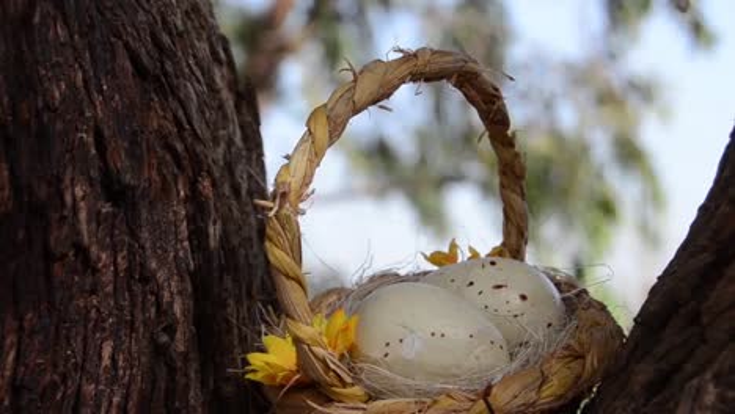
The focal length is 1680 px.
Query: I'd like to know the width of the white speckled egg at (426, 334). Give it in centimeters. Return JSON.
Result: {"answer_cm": 2.5}
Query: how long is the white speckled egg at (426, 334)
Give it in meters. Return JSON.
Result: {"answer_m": 0.040}
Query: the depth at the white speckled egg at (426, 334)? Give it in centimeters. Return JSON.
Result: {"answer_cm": 44.0}
